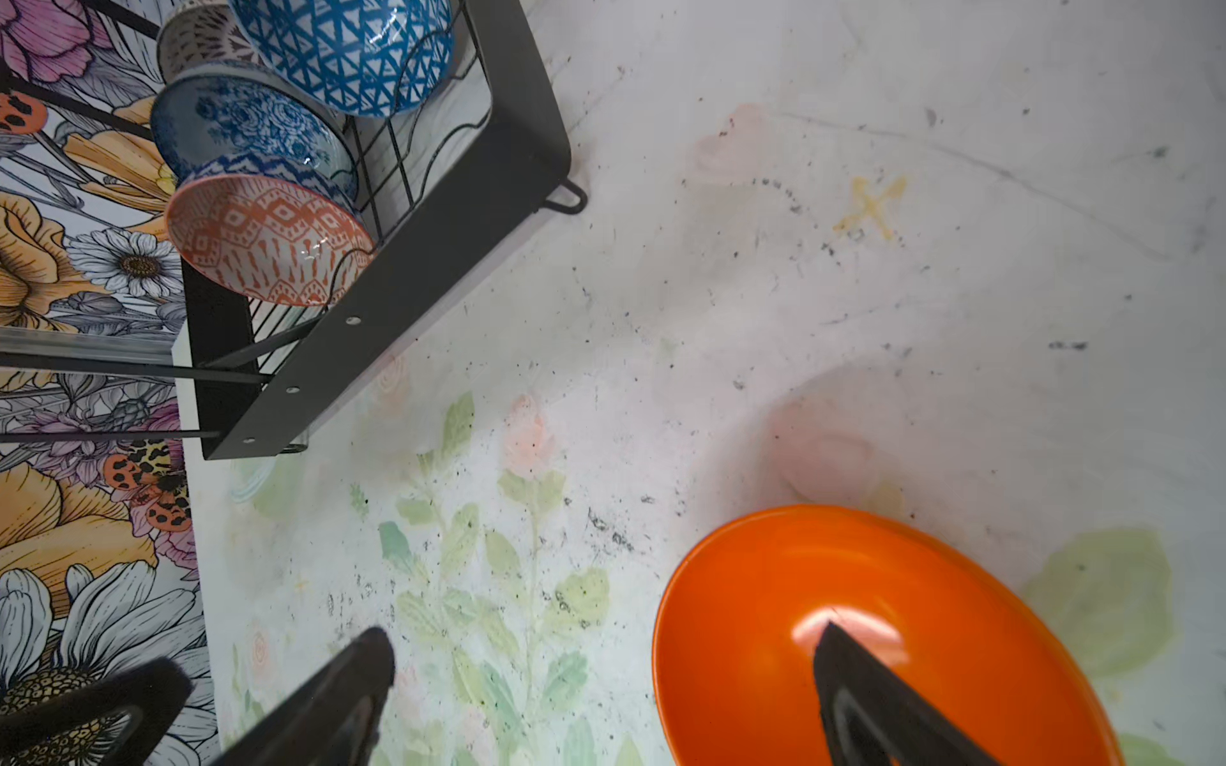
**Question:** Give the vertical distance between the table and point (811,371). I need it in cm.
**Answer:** approx. 0 cm

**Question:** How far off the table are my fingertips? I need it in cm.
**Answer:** approx. 11 cm

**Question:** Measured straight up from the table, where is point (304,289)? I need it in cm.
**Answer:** approx. 4 cm

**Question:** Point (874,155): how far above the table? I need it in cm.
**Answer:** approx. 0 cm

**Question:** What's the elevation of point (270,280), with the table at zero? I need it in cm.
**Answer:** approx. 6 cm

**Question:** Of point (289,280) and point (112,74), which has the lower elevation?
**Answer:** point (289,280)

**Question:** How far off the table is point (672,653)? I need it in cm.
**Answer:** approx. 5 cm

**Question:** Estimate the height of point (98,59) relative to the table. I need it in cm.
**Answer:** approx. 12 cm

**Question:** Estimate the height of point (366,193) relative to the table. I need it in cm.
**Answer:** approx. 2 cm

